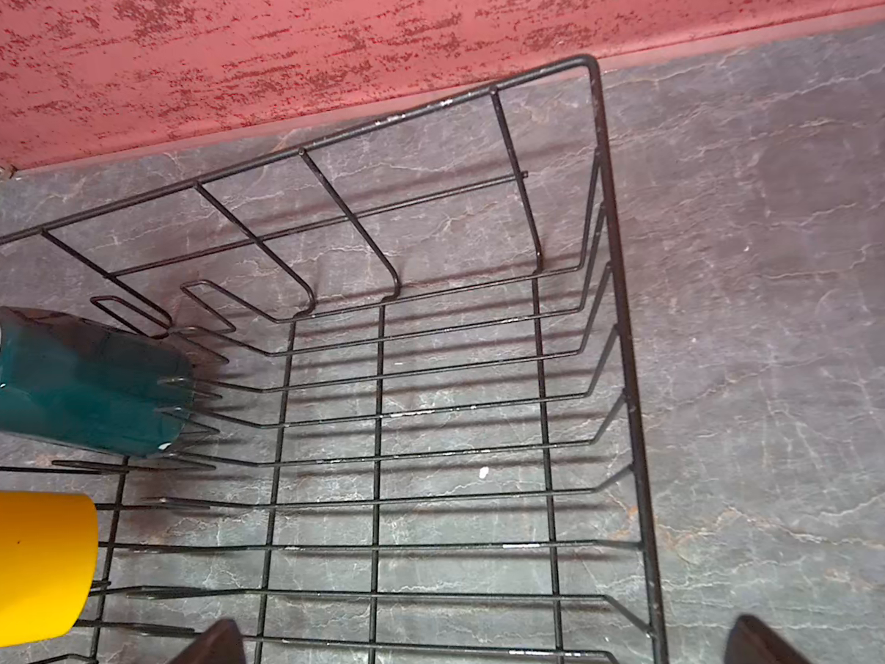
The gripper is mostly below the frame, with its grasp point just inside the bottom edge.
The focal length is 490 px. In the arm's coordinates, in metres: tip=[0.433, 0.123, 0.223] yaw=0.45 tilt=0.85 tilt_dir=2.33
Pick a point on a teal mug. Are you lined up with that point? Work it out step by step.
Teal mug: at (57, 378)
Going straight down, the gripper lands at: (595, 593)
Gap right in the picture: about -0.297 m
Gap up in the picture: about 0.110 m
Picture right, in the arm's axes = (cos(yaw), sin(yaw)) = (cos(0.45), sin(0.45)) = (0.900, 0.435)
Picture up, in the arm's axes = (-sin(yaw), cos(yaw)) = (-0.435, 0.900)
Move = gap right * picture right + gap up * picture up = -0.297 * (0.900, 0.435) + 0.110 * (-0.435, 0.900) = (-0.315, -0.030) m
Goal = tip + move = (0.433, 0.123) + (-0.315, -0.030) = (0.118, 0.093) m
Length of the move = sqrt((-0.315)^2 + (-0.030)^2) = 0.316 m
Lined up (within 0.02 m)? 0.316 >= 0.02, so no
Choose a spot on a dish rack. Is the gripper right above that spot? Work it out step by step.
Dish rack: at (394, 500)
Going straight down, the gripper lands at: (595, 593)
Gap right in the picture: about -0.122 m
Gap up in the picture: about 0.048 m
Picture right, in the arm's axes = (cos(yaw), sin(yaw)) = (cos(0.45), sin(0.45)) = (0.900, 0.435)
Picture up, in the arm's axes = (-sin(yaw), cos(yaw)) = (-0.435, 0.900)
Move = gap right * picture right + gap up * picture up = -0.122 * (0.900, 0.435) + 0.048 * (-0.435, 0.900) = (-0.131, -0.010) m
Goal = tip + move = (0.433, 0.123) + (-0.131, -0.010) = (0.302, 0.113) m
Length of the move = sqrt((-0.131)^2 + (-0.010)^2) = 0.131 m
Lined up (within 0.02 m)? 0.131 >= 0.02, so no
